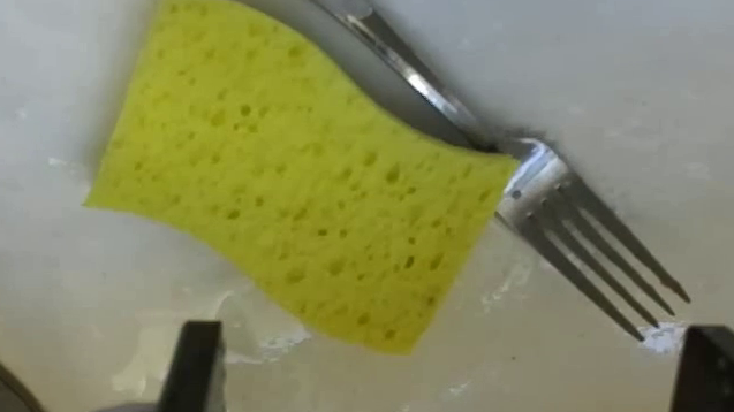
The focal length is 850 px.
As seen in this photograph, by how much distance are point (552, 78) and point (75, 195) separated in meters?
0.156

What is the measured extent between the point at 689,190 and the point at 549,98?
58mm

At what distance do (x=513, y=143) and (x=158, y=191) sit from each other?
0.371 feet

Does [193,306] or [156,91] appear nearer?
[156,91]

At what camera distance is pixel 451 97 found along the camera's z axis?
0.885 ft

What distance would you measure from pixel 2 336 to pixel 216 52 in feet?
0.411

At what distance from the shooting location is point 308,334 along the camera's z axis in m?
0.289

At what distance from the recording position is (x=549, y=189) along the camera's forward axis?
0.924 feet

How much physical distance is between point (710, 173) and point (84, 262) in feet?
0.684

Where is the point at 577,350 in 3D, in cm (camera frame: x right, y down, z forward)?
(7.4, 5.1, 30.3)

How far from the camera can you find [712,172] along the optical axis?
0.954ft

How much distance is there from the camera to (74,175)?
26.6 centimetres

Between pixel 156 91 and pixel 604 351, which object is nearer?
pixel 156 91

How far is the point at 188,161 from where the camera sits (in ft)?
0.814

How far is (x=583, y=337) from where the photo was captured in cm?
30.1

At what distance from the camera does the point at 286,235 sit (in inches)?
10.07

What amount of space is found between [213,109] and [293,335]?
0.087m

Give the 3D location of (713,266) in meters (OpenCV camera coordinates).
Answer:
(0.117, 0.021, 0.300)

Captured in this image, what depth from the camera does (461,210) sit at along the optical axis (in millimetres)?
256

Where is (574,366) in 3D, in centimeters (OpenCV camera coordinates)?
(7.3, 5.7, 30.4)
